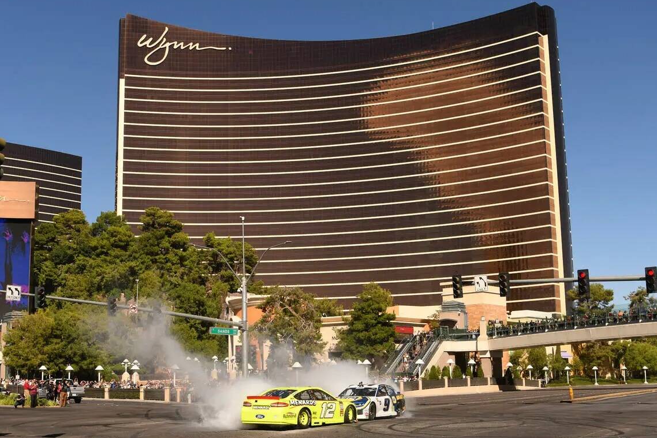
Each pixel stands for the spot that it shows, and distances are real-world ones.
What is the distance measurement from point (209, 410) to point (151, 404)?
1888cm

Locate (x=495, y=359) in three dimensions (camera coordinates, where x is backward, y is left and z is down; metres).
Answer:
(-72.51, -16.07, 13.55)

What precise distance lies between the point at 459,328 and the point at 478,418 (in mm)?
46503

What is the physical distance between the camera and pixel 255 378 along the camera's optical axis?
3657cm

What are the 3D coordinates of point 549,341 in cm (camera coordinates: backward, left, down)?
(-6578, -1937, 1077)

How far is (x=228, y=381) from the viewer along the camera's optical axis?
3957 cm

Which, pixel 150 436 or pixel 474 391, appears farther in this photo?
pixel 474 391

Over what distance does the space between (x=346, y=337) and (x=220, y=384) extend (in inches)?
1488

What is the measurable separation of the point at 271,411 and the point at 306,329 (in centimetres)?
5075

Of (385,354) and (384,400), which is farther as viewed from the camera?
(385,354)

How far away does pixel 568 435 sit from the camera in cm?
2168

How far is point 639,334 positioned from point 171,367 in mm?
46414

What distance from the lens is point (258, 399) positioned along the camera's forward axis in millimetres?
25991

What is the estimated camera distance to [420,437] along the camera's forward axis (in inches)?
881

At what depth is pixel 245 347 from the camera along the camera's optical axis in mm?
37362

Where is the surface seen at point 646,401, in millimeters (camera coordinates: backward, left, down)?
(-39469, -16690, 9619)

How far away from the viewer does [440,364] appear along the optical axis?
225ft

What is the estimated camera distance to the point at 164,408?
4342 centimetres

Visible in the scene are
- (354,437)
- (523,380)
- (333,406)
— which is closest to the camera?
(354,437)

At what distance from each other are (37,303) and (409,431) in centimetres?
1940

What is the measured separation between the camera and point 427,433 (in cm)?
2342

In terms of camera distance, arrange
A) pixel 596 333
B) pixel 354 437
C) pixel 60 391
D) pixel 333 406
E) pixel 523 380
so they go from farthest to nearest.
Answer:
pixel 523 380 > pixel 596 333 > pixel 60 391 > pixel 333 406 > pixel 354 437
